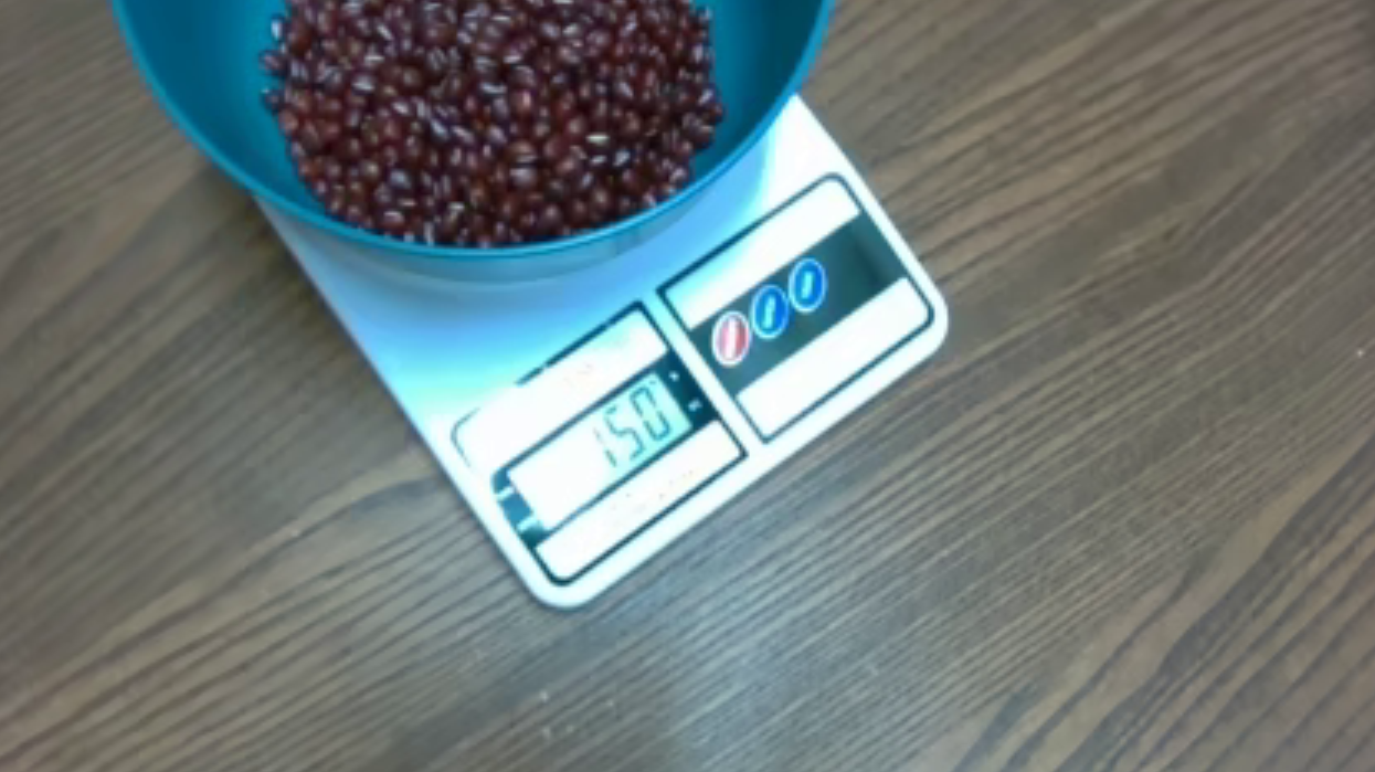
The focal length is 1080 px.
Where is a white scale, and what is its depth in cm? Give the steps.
Location: (614, 386)
Edges: (410, 416), (821, 130)
Size in pixels = √((821 − 410)² + (416 − 130)²) = 501 px
Actual size ≈ 15.0 cm
Depth = focal length × actual size ÷ size in pixels = 1080 × 15.0 ÷ 501 = 32.3 cm
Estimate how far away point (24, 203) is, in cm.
32.9
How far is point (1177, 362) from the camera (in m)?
0.348
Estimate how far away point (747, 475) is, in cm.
31.7
